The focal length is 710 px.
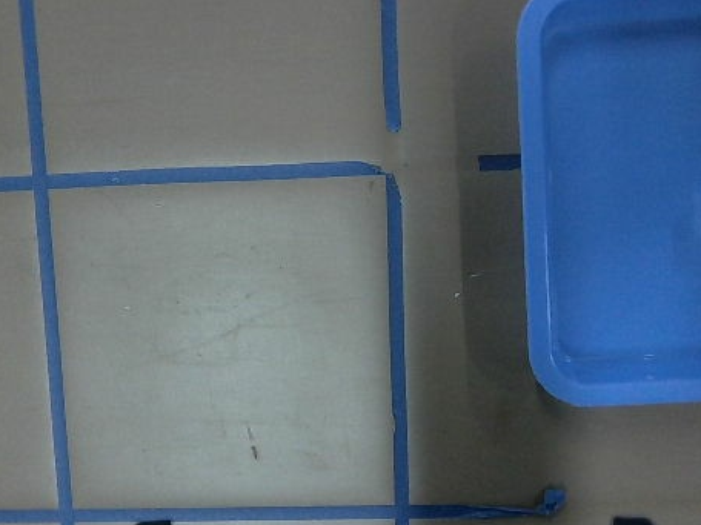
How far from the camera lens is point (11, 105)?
48.1 centimetres

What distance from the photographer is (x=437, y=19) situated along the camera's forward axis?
46.3 centimetres

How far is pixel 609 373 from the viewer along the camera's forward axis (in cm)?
46.2

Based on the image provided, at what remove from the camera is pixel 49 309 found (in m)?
0.493

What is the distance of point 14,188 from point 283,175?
18.5cm

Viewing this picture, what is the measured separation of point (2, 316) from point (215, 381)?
0.514 ft

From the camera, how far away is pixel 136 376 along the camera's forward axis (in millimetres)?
495

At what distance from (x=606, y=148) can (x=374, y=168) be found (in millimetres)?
150

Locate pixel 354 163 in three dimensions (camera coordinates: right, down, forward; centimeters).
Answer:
(0.2, -6.6, 47.4)

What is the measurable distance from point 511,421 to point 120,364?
0.272 meters

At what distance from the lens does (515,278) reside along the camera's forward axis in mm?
477

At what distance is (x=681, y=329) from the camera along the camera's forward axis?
1.554ft

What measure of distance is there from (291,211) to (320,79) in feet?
0.292

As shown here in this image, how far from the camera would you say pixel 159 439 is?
498 mm

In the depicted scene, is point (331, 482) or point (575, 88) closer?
point (575, 88)

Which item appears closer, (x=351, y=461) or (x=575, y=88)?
(x=575, y=88)

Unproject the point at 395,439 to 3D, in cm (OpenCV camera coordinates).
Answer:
(3.1, 12.2, 49.0)

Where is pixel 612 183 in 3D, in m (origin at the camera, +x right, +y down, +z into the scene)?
(0.170, -0.051, 0.467)

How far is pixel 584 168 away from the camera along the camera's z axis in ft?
1.530

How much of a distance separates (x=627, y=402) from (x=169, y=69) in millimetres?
366
